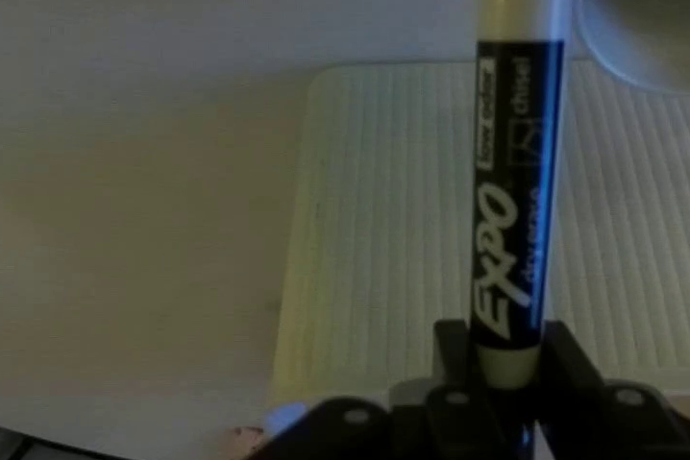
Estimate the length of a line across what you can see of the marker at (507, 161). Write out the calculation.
Physical span: about 1.6 cm
Edges: (473, 159), (555, 164)
Apparent span = sqrt((555 - 473)^2 + (164 - 159)^2) = 82 px
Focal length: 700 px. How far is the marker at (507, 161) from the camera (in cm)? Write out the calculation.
Distance = focal length * physical span / apparent span = 700 * 1.6 / 82 = 13.7 cm
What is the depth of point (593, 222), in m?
0.26
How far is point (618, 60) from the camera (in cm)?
17.5
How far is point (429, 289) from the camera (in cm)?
23.1
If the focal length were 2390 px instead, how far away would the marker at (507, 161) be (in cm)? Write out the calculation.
Distance = focal length * physical span / apparent span = 2390 * 1.6 / 82 = 46.6 cm
